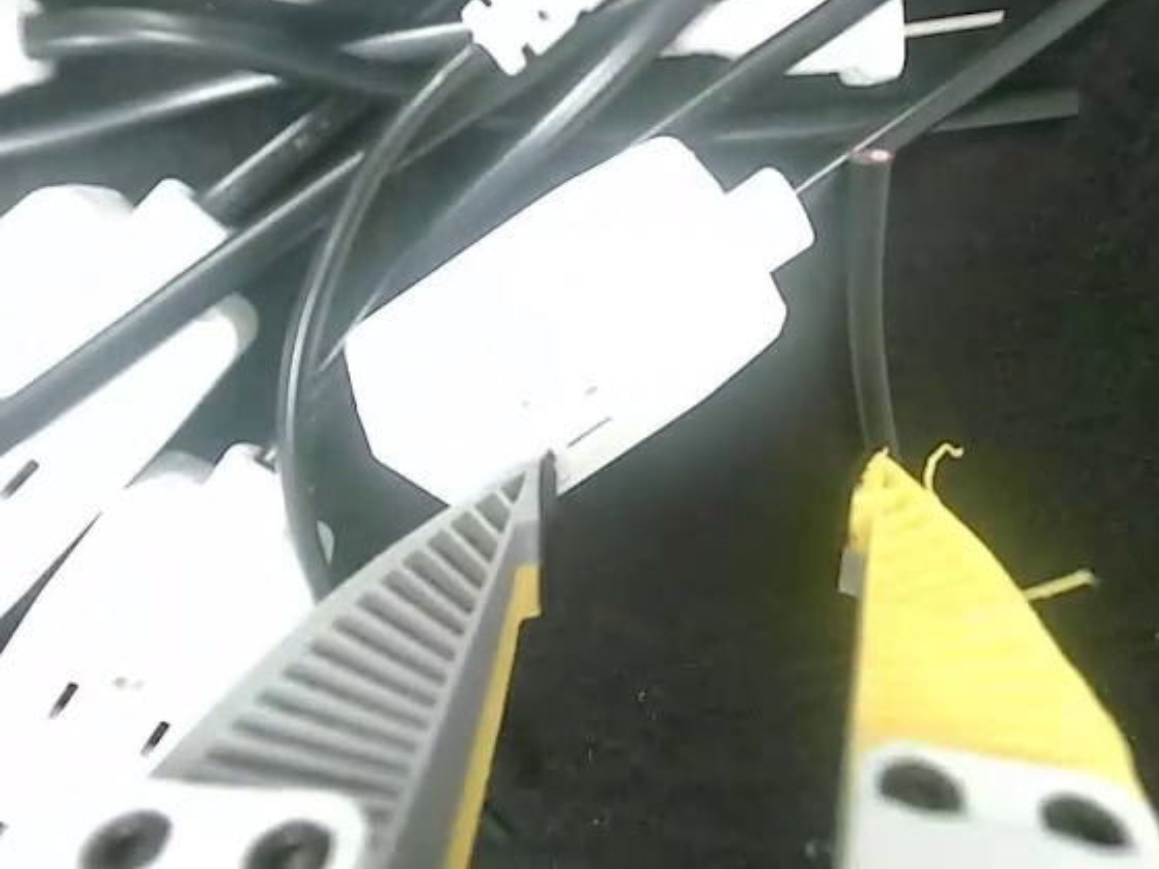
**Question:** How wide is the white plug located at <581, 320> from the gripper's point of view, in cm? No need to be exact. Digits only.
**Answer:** 3

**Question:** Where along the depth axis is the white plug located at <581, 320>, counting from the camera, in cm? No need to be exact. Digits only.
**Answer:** 11

